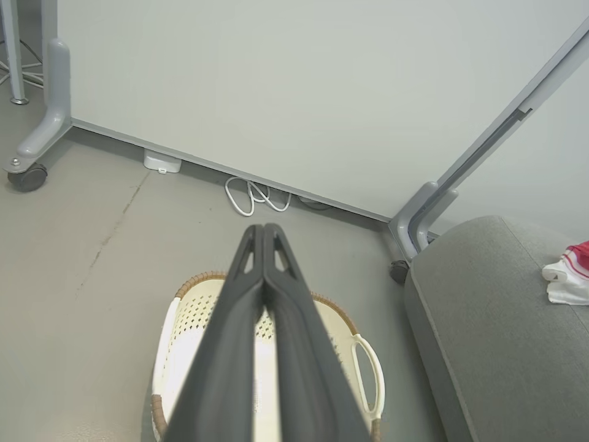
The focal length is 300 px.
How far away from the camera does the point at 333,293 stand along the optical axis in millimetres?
742

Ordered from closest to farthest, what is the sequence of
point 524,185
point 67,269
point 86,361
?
point 86,361 < point 67,269 < point 524,185

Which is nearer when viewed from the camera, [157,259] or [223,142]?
[157,259]

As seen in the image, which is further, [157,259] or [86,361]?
[157,259]

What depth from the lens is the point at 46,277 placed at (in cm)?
47.1

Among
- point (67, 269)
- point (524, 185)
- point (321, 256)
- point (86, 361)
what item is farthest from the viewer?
point (524, 185)

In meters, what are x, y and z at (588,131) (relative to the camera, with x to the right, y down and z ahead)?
(0.748, -0.229, 0.776)

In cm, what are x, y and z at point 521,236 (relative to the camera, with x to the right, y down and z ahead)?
(41.8, 2.8, 57.4)

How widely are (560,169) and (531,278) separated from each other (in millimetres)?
553

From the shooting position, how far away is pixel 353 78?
25.46 inches

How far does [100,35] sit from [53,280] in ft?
1.541

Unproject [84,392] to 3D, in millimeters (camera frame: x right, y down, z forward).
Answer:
(-293, 242, 397)

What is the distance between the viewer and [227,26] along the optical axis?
0.553m

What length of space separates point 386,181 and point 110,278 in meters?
0.711

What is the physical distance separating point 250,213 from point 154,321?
0.380 metres

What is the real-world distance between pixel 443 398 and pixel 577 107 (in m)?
0.741

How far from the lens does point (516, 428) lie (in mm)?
432

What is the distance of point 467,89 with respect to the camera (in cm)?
68.7

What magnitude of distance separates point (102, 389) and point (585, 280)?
2.382ft

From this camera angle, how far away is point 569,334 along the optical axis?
0.432m

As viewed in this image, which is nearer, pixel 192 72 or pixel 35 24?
pixel 192 72

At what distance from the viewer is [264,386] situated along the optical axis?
1.535 feet

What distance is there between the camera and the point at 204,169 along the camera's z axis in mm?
847
